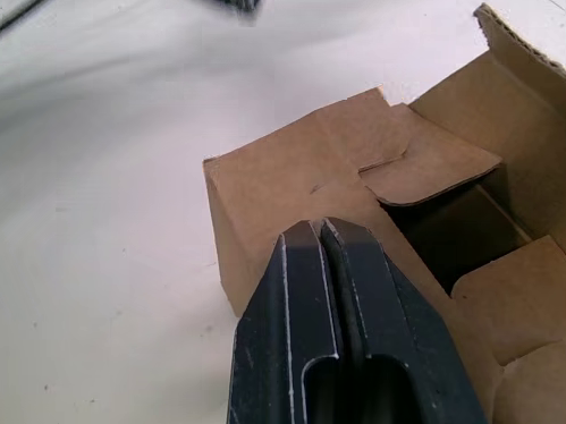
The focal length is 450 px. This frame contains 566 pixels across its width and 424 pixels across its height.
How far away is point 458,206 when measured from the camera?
125mm

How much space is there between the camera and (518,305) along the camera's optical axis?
94mm

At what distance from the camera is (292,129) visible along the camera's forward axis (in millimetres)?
127

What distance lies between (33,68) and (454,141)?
0.23 meters

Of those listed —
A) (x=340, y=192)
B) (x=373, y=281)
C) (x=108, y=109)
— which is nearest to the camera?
(x=373, y=281)

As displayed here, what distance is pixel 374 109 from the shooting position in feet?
0.42

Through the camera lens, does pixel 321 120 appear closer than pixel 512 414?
No

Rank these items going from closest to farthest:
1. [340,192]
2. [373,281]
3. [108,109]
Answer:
[373,281] < [340,192] < [108,109]

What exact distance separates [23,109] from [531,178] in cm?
23.7

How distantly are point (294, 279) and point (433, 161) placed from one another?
68 millimetres

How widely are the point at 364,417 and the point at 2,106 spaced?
24.9cm

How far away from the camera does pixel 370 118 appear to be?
0.417 feet

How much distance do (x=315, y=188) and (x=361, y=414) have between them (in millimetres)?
64

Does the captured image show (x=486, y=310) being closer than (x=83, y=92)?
Yes

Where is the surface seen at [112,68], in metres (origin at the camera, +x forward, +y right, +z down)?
(0.247, -0.095, -0.080)

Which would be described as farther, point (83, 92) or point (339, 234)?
point (83, 92)

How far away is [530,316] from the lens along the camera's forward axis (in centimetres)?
9.2

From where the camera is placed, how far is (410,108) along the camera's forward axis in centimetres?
13.7

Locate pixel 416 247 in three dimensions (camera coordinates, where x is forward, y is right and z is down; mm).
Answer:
(129, 39, 10)

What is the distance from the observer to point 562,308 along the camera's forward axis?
0.305 feet

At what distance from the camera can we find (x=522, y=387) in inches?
3.28

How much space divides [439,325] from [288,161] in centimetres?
6.7

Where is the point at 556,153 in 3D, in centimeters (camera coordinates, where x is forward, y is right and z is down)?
(9.5, 5.8, -1.2)
